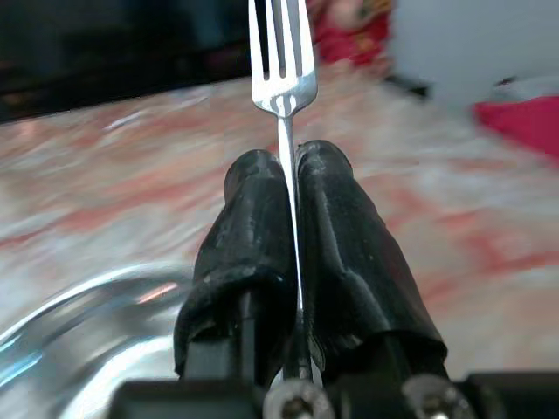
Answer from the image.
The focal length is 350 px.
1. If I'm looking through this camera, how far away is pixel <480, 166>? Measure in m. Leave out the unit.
0.356
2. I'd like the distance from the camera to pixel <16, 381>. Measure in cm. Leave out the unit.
16.5
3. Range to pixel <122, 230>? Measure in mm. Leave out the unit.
323
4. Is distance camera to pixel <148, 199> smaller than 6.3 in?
no
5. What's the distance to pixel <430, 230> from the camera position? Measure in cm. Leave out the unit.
27.7
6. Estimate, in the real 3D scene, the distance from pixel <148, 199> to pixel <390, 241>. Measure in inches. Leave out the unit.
13.1
